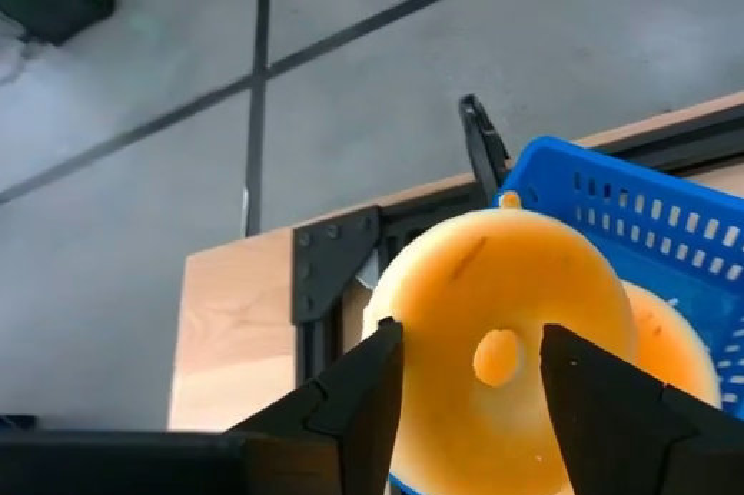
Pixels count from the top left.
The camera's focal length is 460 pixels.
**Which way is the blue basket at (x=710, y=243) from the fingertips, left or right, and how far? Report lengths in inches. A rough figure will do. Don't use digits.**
right by four inches

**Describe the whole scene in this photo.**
A black two-fingered gripper is positioned around an orange-yellow object, with another similar object behind it by a blue plastic basket with slotted sides. The basket sits on a light wooden surface with a black frame. Beyond it is a grey floor crossed by dark lines.

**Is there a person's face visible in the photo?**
No, there isn't.

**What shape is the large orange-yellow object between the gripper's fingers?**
It is rounded, with a small nub sticking out.

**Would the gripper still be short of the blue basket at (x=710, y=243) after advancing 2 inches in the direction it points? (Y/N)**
Y

